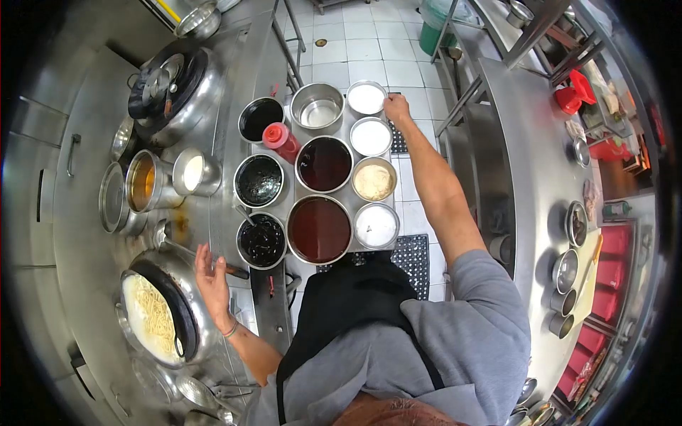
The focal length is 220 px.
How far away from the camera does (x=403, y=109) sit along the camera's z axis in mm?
507

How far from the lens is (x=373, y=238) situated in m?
0.58

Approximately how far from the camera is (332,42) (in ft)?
4.96

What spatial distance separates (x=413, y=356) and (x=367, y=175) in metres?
0.52

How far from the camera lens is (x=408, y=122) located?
486 mm

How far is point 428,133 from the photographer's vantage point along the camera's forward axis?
1400 millimetres

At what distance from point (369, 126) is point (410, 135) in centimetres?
35.5

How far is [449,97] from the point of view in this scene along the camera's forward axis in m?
1.34

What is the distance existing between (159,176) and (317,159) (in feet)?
3.55

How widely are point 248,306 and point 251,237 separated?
0.821ft

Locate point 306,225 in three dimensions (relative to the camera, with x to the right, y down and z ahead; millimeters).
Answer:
(-189, 124, 1325)

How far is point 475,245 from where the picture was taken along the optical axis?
0.918ft

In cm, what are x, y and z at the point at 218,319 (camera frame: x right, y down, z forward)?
(-23.9, 22.8, 34.7)

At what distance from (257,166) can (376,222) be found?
0.37m

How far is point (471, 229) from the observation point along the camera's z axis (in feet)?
0.99

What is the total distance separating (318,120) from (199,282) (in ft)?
1.84

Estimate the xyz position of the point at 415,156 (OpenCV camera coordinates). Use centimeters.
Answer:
(17.2, -10.9, 45.9)

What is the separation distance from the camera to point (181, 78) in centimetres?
63.7
